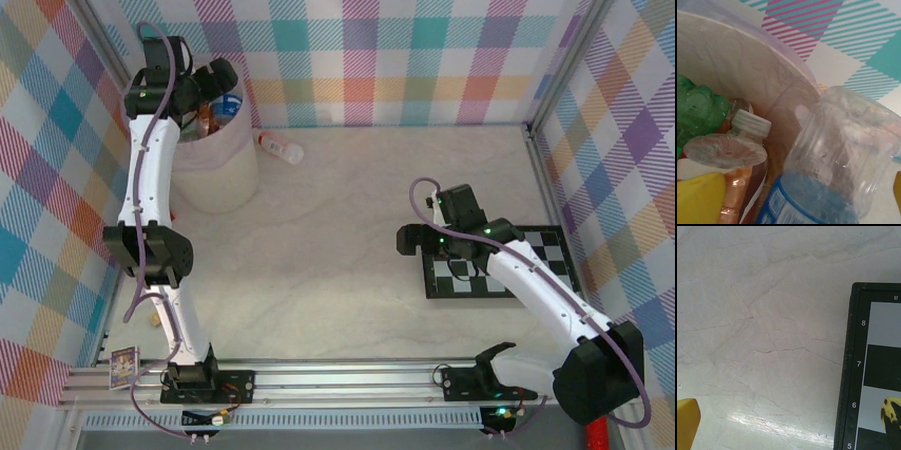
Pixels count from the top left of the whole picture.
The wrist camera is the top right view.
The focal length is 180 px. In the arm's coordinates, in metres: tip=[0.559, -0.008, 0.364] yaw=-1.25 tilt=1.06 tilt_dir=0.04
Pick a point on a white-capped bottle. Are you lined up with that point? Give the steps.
White-capped bottle: at (750, 123)
Where the gripper would land, going straight down: (788, 190)
Gap right in the image ≈ -0.024 m
Gap up in the image ≈ 0.064 m
Image right, in the arm's axes = (cos(yaw), sin(yaw)) = (cos(-1.25), sin(-1.25)) = (0.315, -0.949)
Image up, in the arm's axes = (-sin(yaw), cos(yaw)) = (0.949, 0.315)
Move = gap right × image right + gap up × image up = -0.024 × (0.315, -0.949) + 0.064 × (0.949, 0.315) = (0.053, 0.043) m
Goal = tip + move = (0.559, -0.008) + (0.053, 0.043) = (0.612, 0.035) m
Length of the move = √(0.053² + 0.043²) = 0.068 m
Lined up (within 0.02 m)? 0.068 ≥ 0.02, so no
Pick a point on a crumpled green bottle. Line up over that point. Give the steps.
Crumpled green bottle: at (689, 107)
Where the gripper would land, going straight down: (788, 190)
Gap right in the image ≈ -0.078 m
Gap up in the image ≈ 0.068 m
Image right, in the arm's axes = (cos(yaw), sin(yaw)) = (cos(-1.25), sin(-1.25)) = (0.315, -0.949)
Image up, in the arm's axes = (-sin(yaw), cos(yaw)) = (0.949, 0.315)
Move = gap right × image right + gap up × image up = -0.078 × (0.315, -0.949) + 0.068 × (0.949, 0.315) = (0.040, 0.095) m
Goal = tip + move = (0.559, -0.008) + (0.040, 0.095) = (0.599, 0.087) m
Length of the move = √(0.040² + 0.095²) = 0.103 m
Lined up already (within 0.02 m)? 0.103 ≥ 0.02, so no
